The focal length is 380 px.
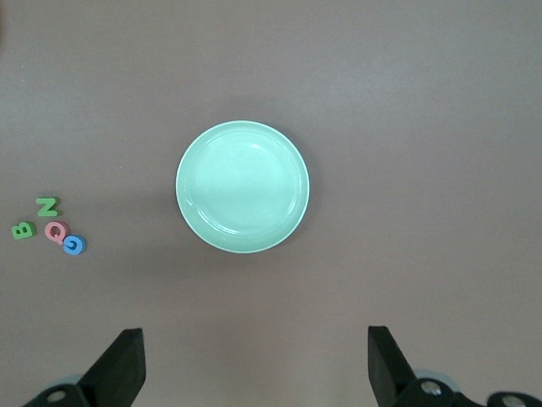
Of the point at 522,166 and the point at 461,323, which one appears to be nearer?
the point at 522,166

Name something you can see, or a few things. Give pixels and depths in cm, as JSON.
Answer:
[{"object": "pale green plate", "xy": [244, 186], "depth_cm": 58.3}]

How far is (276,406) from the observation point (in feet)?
2.15

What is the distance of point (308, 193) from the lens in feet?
1.84

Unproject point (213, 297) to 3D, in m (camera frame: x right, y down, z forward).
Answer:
(-0.093, 0.154, 0.623)

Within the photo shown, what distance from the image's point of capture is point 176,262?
2.019 feet

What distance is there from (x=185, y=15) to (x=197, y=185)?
0.25 metres

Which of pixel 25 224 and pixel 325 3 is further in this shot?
pixel 25 224

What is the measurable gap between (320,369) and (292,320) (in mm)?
101

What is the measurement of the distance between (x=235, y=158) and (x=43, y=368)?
0.50 meters

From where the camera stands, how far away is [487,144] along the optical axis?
0.56 metres

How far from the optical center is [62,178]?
59.9cm

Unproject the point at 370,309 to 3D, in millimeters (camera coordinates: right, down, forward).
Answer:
(162, 173, 614)

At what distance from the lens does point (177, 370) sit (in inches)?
25.63

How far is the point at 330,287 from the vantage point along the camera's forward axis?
0.61 meters

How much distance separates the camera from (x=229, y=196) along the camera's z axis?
1.924 feet

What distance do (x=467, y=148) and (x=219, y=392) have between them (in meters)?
0.57
